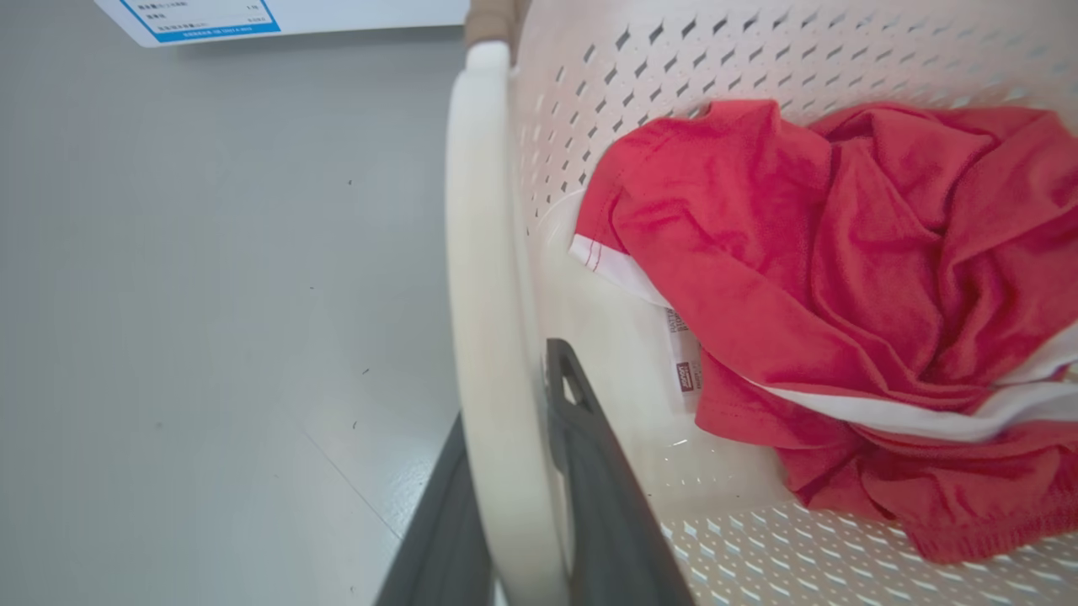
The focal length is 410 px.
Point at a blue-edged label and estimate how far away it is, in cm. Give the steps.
Location: (178, 22)
Endpoints: (141, 21), (275, 21)
Size in the image = 275 - 141 = 134 px
True size ≈ 5.9 cm
Distance from the camera = focal length * true size / size in the image = 410 * 5.9 / 134 = 18.1 cm
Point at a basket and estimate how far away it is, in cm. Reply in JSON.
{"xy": [611, 64], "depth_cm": 14.5}
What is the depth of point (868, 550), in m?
0.159
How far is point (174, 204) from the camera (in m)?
0.203
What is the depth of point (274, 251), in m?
0.206
